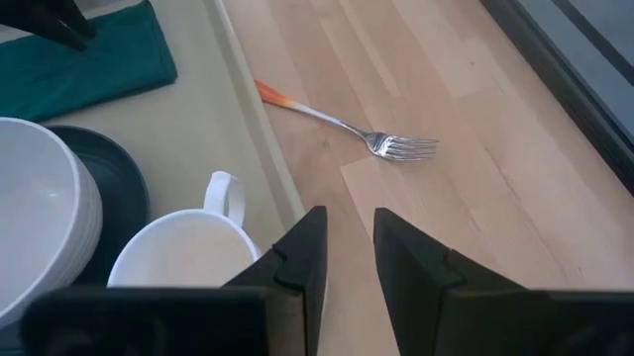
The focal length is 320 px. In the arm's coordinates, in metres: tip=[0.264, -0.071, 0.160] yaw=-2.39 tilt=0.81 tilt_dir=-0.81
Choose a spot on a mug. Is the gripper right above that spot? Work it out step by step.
Mug: at (192, 250)
Spot straight below the gripper: (332, 291)
Offset right in the picture ≈ -0.087 m
Offset up in the picture ≈ 0.014 m
Picture right, in the arm's axes = (cos(yaw), sin(yaw)) = (cos(-2.39), sin(-2.39)) = (-0.731, -0.683)
Picture up, in the arm's axes = (-sin(yaw), cos(yaw)) = (0.683, -0.731)
Move = offset right * picture right + offset up * picture up = -0.087 * (-0.731, -0.683) + 0.014 * (0.683, -0.731) = (0.073, 0.049) m
Target = tip + move = (0.264, -0.071) + (0.073, 0.049) = (0.337, -0.022) m
Length of the move = sqrt(0.073^2 + 0.049^2) = 0.088 m
Lined up (within 0.02 m)? 0.088 >= 0.02, so no
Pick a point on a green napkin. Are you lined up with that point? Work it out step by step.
Green napkin: at (57, 79)
Spot straight below the gripper: (332, 291)
Offset right in the picture ≈ -0.290 m
Offset up in the picture ≈ 0.210 m
Picture right, in the arm's axes = (cos(yaw), sin(yaw)) = (cos(-2.39), sin(-2.39)) = (-0.731, -0.683)
Picture up, in the arm's axes = (-sin(yaw), cos(yaw)) = (0.683, -0.731)
Move = offset right * picture right + offset up * picture up = -0.290 * (-0.731, -0.683) + 0.210 * (0.683, -0.731) = (0.355, 0.045) m
Target = tip + move = (0.264, -0.071) + (0.355, 0.045) = (0.619, -0.026) m
Length of the move = sqrt(0.355^2 + 0.045^2) = 0.358 m
Lined up (within 0.02 m)? 0.358 >= 0.02, so no
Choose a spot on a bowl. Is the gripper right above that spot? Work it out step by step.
Bowl: at (50, 193)
Spot straight below the gripper: (332, 291)
Offset right in the picture ≈ -0.240 m
Offset up in the picture ≈ 0.074 m
Picture right, in the arm's axes = (cos(yaw), sin(yaw)) = (cos(-2.39), sin(-2.39)) = (-0.731, -0.683)
Picture up, in the arm's axes = (-sin(yaw), cos(yaw)) = (0.683, -0.731)
Move = offset right * picture right + offset up * picture up = -0.240 * (-0.731, -0.683) + 0.074 * (0.683, -0.731) = (0.226, 0.110) m
Target = tip + move = (0.264, -0.071) + (0.226, 0.110) = (0.490, 0.039) m
Length of the move = sqrt(0.226^2 + 0.110^2) = 0.251 m
Lined up (within 0.02 m)? 0.251 >= 0.02, so no
